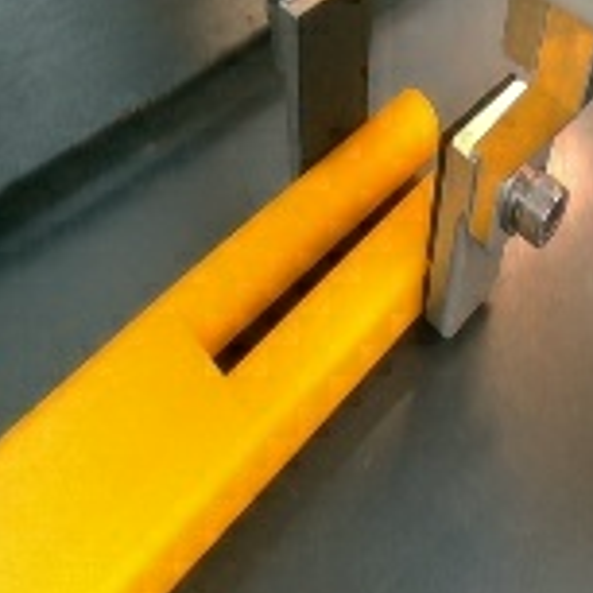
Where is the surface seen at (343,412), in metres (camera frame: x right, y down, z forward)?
(0.010, 0.019, 0.133)

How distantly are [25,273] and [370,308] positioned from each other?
3.62 inches

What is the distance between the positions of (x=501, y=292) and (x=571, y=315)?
0.017m

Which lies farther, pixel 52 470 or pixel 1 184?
pixel 1 184

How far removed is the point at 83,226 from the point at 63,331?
0.026m

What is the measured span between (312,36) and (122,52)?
0.065m

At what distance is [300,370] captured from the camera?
0.119 meters

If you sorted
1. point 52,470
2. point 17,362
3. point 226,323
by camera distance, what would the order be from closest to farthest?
point 52,470, point 226,323, point 17,362

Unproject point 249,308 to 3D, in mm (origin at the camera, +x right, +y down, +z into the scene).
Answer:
(-10, 2, 131)

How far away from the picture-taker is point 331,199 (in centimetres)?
14.2

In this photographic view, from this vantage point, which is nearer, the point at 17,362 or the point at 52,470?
the point at 52,470

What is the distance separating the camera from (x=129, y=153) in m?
0.181

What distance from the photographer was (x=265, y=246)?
13.4 centimetres

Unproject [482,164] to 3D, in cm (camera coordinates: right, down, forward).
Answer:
(3.3, -1.7, 10.5)

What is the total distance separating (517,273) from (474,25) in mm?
79

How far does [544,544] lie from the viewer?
11.5cm

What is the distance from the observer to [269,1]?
0.134 meters

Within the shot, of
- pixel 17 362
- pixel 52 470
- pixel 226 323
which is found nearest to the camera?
pixel 52 470

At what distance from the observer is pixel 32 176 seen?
0.549ft

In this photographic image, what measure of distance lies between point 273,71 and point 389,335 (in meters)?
0.091

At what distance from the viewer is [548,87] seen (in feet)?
0.350

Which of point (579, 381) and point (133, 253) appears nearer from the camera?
point (579, 381)

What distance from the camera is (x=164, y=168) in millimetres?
176
